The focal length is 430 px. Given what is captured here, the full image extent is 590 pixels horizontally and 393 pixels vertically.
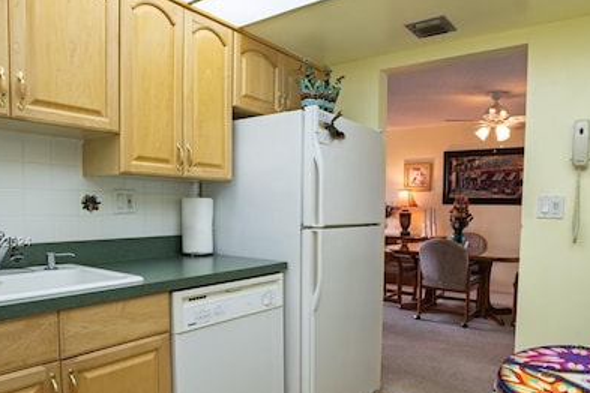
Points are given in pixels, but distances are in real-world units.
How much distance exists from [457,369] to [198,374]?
83.7 inches

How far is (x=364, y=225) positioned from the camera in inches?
93.3

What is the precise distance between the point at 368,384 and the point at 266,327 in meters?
0.92

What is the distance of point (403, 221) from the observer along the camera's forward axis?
19.7ft

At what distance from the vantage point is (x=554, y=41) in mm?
2185

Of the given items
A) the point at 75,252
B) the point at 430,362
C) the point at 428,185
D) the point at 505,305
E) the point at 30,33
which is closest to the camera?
the point at 30,33

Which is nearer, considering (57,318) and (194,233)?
(57,318)

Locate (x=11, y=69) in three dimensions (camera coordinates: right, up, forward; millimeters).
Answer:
(-921, 403, 1523)

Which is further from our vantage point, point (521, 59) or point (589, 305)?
point (521, 59)

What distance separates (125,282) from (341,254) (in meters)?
1.08

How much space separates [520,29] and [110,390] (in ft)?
8.18

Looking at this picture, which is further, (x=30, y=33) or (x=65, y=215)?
(x=65, y=215)

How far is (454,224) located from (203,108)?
3.56 m

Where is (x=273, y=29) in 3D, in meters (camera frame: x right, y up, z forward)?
(-0.10, 0.87, 2.40)

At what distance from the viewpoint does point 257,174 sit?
2.17 metres

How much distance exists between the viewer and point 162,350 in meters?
1.53

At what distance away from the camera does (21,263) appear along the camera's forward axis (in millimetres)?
1761

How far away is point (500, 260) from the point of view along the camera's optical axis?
4.19m

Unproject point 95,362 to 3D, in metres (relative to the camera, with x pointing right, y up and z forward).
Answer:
(-0.63, -0.53, 1.35)

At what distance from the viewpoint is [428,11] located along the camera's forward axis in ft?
6.97

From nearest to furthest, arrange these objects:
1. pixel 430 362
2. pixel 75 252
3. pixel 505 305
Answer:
pixel 75 252
pixel 430 362
pixel 505 305

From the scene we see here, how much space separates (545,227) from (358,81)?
4.73ft

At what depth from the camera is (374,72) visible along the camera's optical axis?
2786 mm
